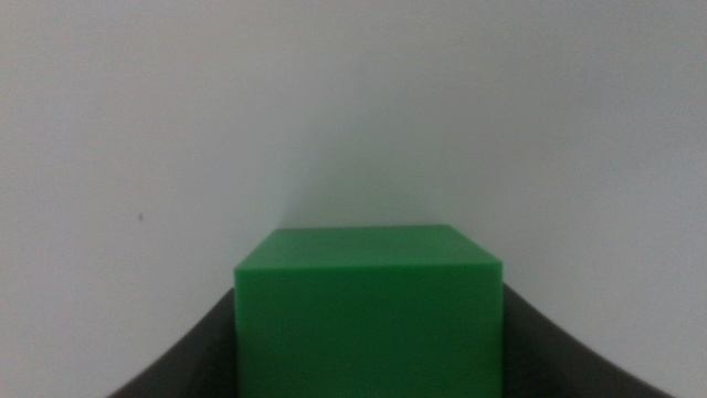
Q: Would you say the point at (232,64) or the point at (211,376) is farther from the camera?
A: The point at (232,64).
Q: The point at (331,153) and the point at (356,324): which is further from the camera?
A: The point at (331,153).
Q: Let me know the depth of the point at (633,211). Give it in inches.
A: Roughly 6.1 inches.
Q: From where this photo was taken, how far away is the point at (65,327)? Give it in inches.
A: Roughly 5.9 inches.
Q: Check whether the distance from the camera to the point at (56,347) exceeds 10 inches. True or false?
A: False.
